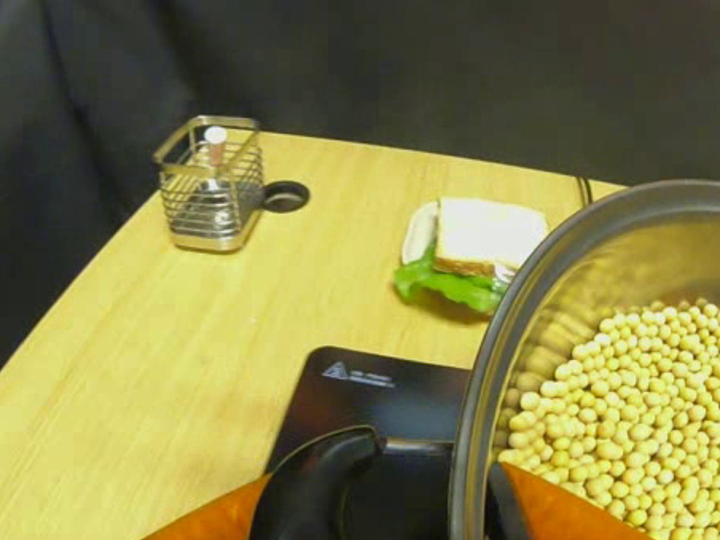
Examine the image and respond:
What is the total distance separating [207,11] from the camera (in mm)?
489

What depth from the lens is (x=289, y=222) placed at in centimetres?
48.5

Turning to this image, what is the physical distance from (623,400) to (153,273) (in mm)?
388

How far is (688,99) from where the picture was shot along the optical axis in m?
0.453

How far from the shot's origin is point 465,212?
44.8 cm

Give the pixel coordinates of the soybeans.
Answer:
(714, 448)

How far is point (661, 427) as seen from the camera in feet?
0.558

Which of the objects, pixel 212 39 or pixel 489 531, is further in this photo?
pixel 212 39

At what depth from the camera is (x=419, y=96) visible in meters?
0.539

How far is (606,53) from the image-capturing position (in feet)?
1.449

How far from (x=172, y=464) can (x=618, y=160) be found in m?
0.589

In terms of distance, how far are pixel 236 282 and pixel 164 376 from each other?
11.3 cm

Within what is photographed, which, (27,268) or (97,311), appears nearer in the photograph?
(97,311)

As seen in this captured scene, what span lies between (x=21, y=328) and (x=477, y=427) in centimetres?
76.5

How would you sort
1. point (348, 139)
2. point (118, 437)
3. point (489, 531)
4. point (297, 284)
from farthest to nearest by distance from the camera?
point (348, 139) → point (297, 284) → point (118, 437) → point (489, 531)

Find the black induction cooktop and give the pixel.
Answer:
(365, 391)

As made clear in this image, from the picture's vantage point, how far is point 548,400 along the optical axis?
17.9 cm

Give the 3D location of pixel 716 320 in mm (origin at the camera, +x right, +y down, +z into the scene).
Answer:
(173, 31, 201)

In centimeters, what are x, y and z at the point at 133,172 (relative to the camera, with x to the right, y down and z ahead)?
(-34.5, -16.2, 69.4)
